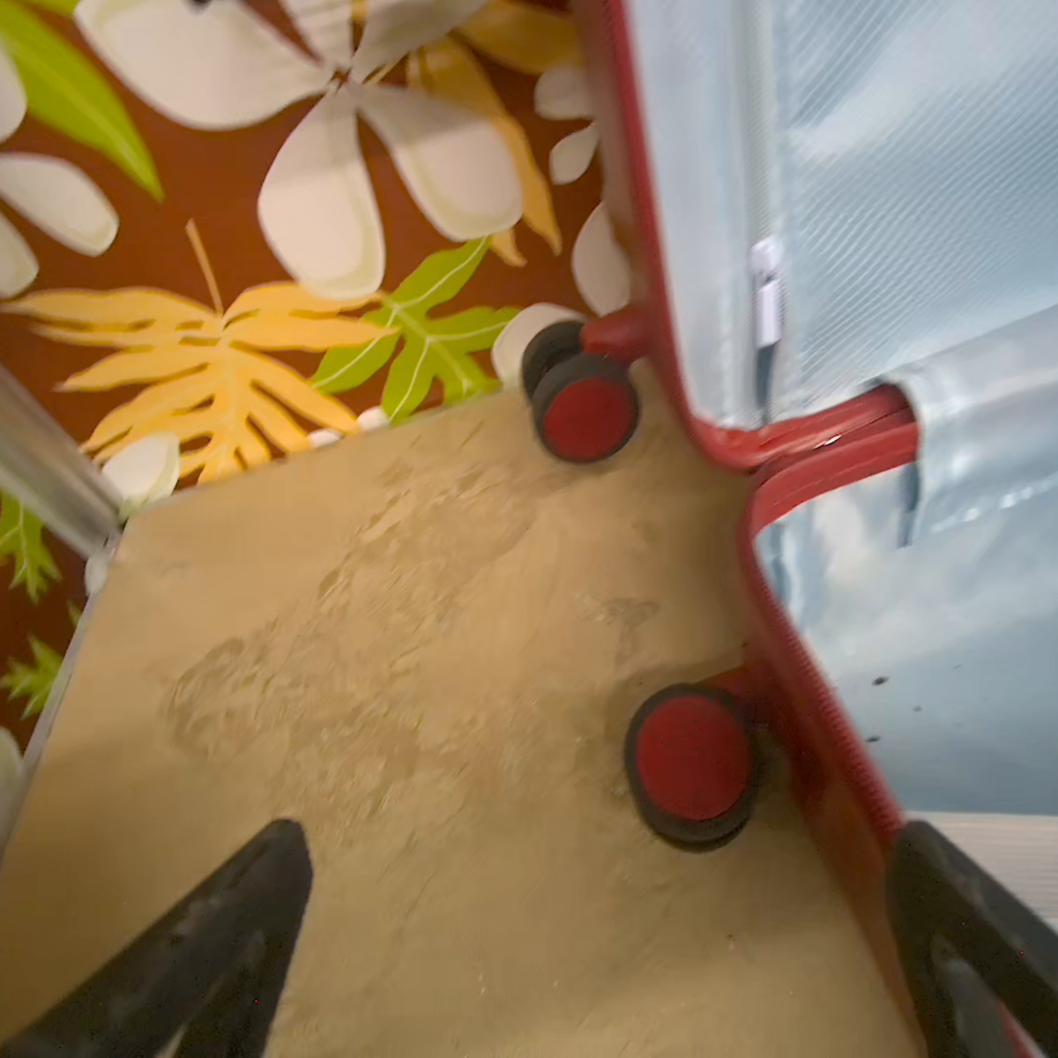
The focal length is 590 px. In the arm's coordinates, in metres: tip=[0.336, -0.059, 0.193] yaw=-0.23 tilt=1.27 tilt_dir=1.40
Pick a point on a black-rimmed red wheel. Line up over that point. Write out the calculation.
Black-rimmed red wheel: at (693, 765)
Where the gripper would land: (677, 1033)
Offset right in the image ≈ 0.017 m
Offset up in the image ≈ 0.073 m
Image right, in the arm's axes = (cos(yaw), sin(yaw)) = (cos(-0.23), sin(-0.23)) = (0.974, -0.228)
Image up, in the arm's axes = (-sin(yaw), cos(yaw)) = (0.228, 0.974)
Move = offset right * image right + offset up * image up = 0.017 * (0.974, -0.228) + 0.073 * (0.228, 0.974) = (0.033, 0.067) m
Goal = tip + move = (0.336, -0.059) + (0.033, 0.067) = (0.369, 0.008) m
Distance to move = sqrt(0.033^2 + 0.067^2) = 0.075 m
Lined up to begin with (within 0.02 m)? 0.075 >= 0.02, so no
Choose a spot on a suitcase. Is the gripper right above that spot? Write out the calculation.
Suitcase: at (1039, 258)
Where the gripper would land: (677, 1033)
Offset right in the image ≈ 0.176 m
Offset up in the image ≈ 0.206 m
Image right, in the arm's axes = (cos(yaw), sin(yaw)) = (cos(-0.23), sin(-0.23)) = (0.974, -0.228)
Image up, in the arm's axes = (-sin(yaw), cos(yaw)) = (0.228, 0.974)
Move = offset right * image right + offset up * image up = 0.176 * (0.974, -0.228) + 0.206 * (0.228, 0.974) = (0.218, 0.161) m
Goal = tip + move = (0.336, -0.059) + (0.218, 0.161) = (0.554, 0.102) m
Distance to move = sqrt(0.218^2 + 0.161^2) = 0.271 m
Lined up (within 0.02 m)? 0.271 >= 0.02, so no
